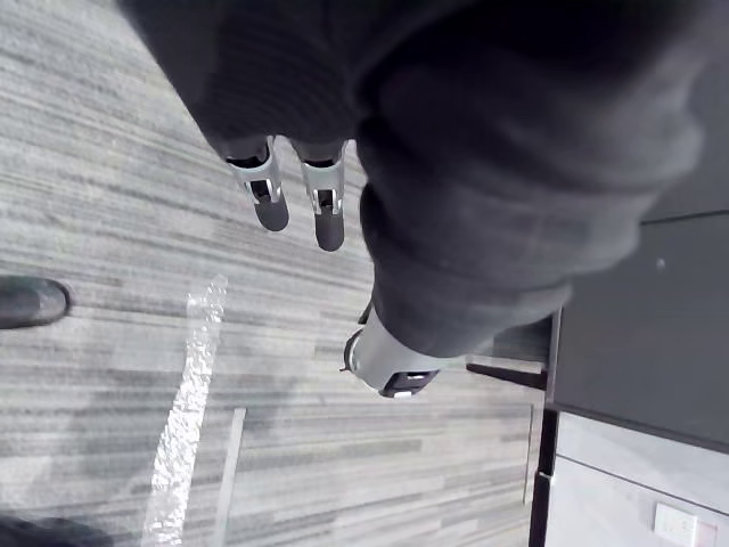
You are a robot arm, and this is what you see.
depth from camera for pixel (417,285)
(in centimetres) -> 8.0
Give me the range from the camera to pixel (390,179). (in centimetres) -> 6.5
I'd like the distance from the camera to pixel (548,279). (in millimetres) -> 80
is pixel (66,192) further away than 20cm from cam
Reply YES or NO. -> YES.
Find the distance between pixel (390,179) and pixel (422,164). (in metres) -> 0.008
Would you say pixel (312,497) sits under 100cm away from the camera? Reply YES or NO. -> YES.
